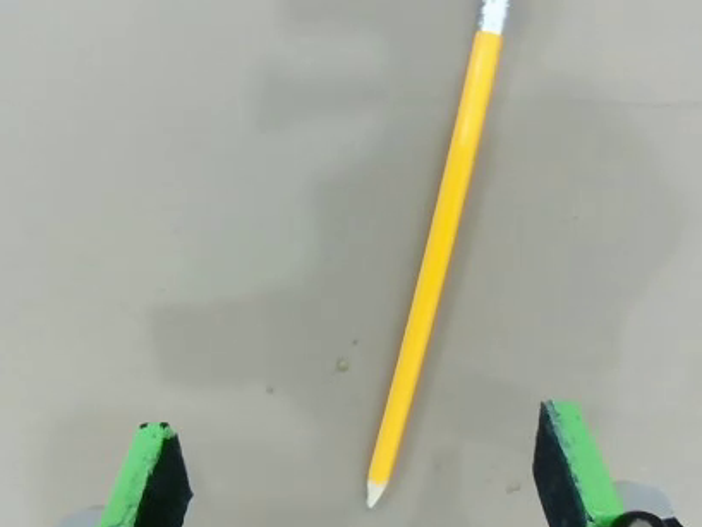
The spot at <66, 337> is at a depth of 20 centimetres.
As for the spot at <48, 498> and the spot at <387, 76>, the farther away is the spot at <48, 498>.
The photo places the spot at <654, 205> at a depth of 18 centimetres.
Judging by eye, the spot at <187, 218> is 19 centimetres from the camera.
From the viewpoint of this photo, the spot at <131, 107> is 18 centimetres away.
The estimated depth of the spot at <325, 74> from the camera is 17 centimetres.
